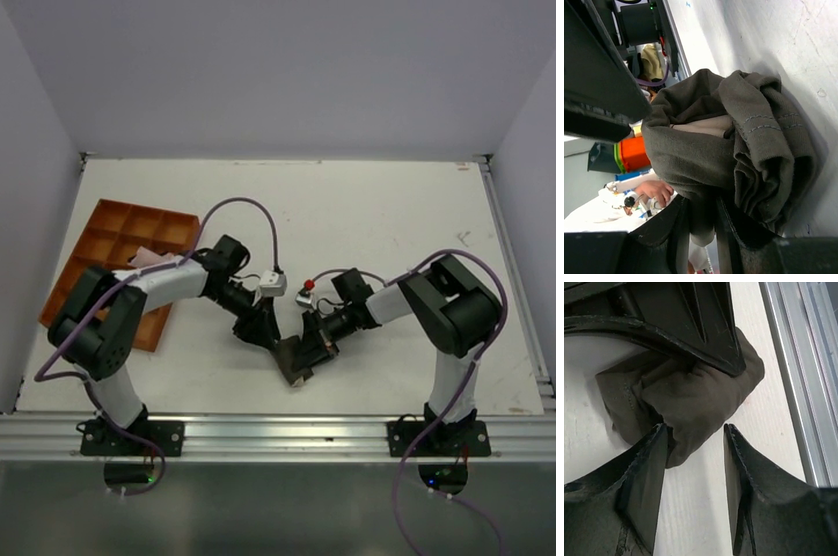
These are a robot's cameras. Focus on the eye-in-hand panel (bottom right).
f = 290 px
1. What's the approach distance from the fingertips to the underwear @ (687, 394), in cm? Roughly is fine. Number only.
3
